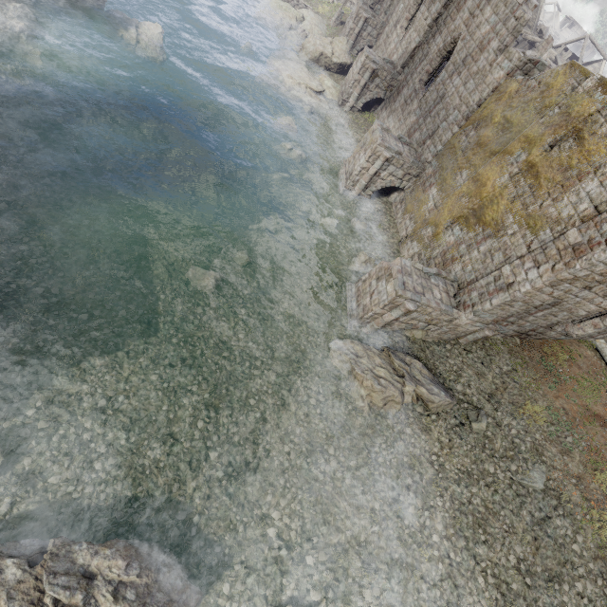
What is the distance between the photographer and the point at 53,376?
8477 mm

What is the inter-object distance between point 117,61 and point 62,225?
40.7 feet

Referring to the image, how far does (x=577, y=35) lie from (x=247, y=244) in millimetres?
120185

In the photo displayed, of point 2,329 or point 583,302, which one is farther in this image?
point 583,302

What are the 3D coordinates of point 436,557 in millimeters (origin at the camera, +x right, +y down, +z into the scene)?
(4247, 8085, 9672)

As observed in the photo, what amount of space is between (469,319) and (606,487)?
8.11 metres

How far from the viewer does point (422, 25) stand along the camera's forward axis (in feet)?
66.4

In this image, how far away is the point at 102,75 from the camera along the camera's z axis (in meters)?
15.9

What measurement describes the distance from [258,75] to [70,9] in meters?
10.8

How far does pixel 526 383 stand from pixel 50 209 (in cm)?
2052

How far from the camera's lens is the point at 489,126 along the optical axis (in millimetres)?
13578

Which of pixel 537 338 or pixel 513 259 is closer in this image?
pixel 513 259

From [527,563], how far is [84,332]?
16336mm

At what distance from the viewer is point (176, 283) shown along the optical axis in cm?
1173

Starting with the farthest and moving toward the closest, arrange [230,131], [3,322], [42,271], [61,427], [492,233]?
[230,131]
[492,233]
[42,271]
[3,322]
[61,427]

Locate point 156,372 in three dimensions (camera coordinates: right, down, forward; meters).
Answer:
(-4.67, 2.19, 9.66)

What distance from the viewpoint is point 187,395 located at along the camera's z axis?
9672mm

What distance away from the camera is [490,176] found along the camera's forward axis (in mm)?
12742

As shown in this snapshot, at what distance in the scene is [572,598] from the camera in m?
9.97

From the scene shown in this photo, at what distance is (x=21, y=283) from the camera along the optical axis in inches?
367

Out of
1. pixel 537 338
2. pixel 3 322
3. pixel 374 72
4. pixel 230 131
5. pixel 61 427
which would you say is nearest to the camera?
pixel 61 427

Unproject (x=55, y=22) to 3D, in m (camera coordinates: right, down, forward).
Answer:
(-12.67, -14.36, 15.50)

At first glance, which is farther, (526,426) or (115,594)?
(526,426)
